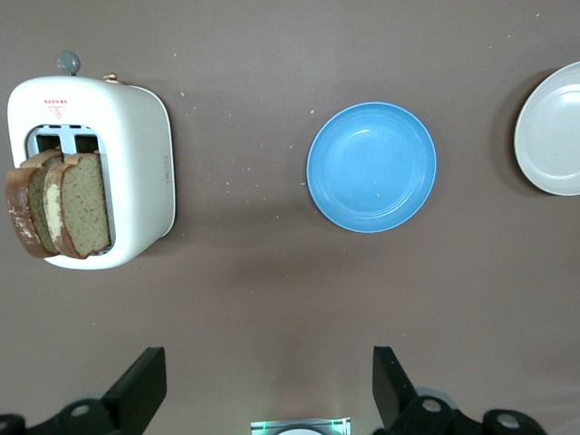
(1) Which way should I slide the picture under the crop box to centre the toaster, right or left? Format: JSON
Solution: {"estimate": "right"}
(2) Which side border of the image, left or right, has less space between it and the toaster? Format: JSON
Solution: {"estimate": "left"}
